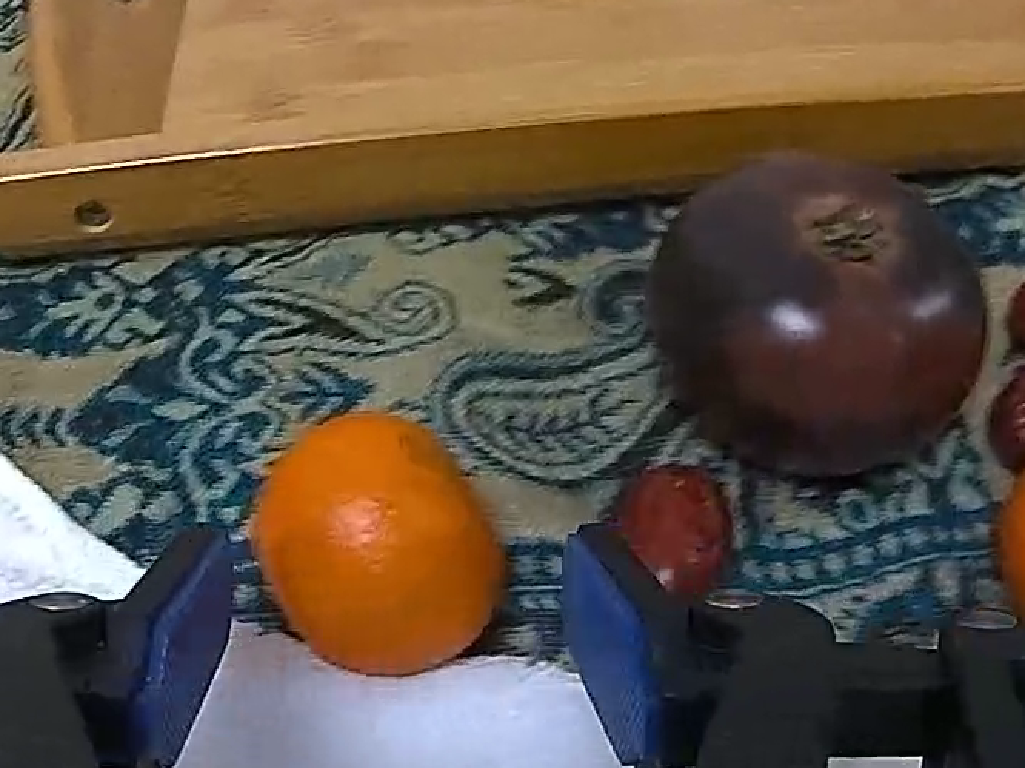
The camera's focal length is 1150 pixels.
Input: Working leftmost-first in the camera view, which should be grasped before the other, the small orange mandarin @ (376, 539) or the large dark purple fruit @ (817, 314)?
A. the small orange mandarin
B. the large dark purple fruit
Output: A. the small orange mandarin
Input: Sliding the lone date @ (676, 519) straight sideways out of the frame, which way is the longer trip, left or right?
A. right
B. left
Output: B. left
Input: Which sideways nudge to the small orange mandarin @ (376, 539) is the risky one with the lone date @ (676, 519) nearby, right or left from the camera's view?
A. left
B. right
Output: B. right
Input: Suppose the image is rotated 180 degrees. Which of the large dark purple fruit @ (817, 314) or the small orange mandarin @ (376, 539) would end up nearer the top edge?
A. the large dark purple fruit
B. the small orange mandarin
Output: B. the small orange mandarin
